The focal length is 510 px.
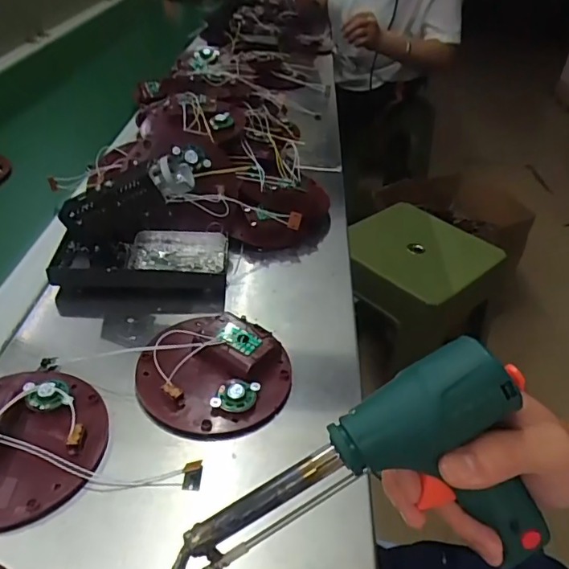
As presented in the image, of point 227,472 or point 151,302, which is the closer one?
point 227,472

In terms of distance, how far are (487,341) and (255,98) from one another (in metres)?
1.430

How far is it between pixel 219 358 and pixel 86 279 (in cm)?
16.8

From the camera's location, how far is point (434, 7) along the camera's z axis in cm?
116.8

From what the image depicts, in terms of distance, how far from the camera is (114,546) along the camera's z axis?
30.8cm

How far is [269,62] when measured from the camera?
1.173 metres

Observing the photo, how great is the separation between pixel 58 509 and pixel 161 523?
68mm

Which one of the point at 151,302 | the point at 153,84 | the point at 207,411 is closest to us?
the point at 207,411

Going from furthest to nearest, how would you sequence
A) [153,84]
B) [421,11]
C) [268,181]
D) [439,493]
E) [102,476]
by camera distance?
[421,11] > [153,84] > [268,181] > [102,476] > [439,493]

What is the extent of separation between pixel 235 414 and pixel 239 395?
0.014m

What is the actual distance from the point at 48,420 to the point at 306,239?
340 millimetres

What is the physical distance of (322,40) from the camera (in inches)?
58.18

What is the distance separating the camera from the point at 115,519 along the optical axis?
0.320 meters

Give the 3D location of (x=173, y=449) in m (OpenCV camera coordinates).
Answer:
(-0.079, 0.118, 0.366)

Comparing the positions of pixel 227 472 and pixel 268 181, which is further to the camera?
pixel 268 181

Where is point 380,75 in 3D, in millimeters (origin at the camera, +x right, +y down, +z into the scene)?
(319, -695, 1703)

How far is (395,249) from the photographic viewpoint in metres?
1.286

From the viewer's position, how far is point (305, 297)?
51.9 centimetres

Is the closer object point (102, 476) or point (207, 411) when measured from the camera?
point (102, 476)

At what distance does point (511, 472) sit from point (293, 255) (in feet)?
1.275

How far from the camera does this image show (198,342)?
0.418 meters

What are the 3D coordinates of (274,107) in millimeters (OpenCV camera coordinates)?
(-17, -298, 863)

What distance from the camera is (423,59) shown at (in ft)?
5.316
